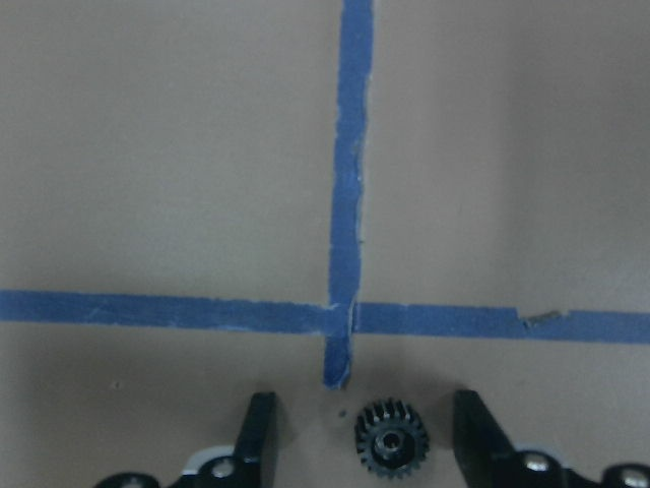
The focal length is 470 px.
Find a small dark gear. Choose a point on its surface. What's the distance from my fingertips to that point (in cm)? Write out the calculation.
Where the fingertips would meet: at (364, 414), depth: about 16.0 cm
Small dark gear: at (389, 429), depth: about 16.1 cm
Forward = object depth - fingertip depth = 16.1 - 16.0 = 0.1 cm
Right of the fingertips: about 0.9 cm
Down from the fingertips: about 0.5 cm
Straight-line distance = sqrt(forward^2 + right^2 + down^2) = sqrt(0.1^2 + 0.9^2 + 0.5^2) = 1.0 cm
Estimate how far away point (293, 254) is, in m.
0.163
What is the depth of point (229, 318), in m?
0.164
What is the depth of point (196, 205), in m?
0.161
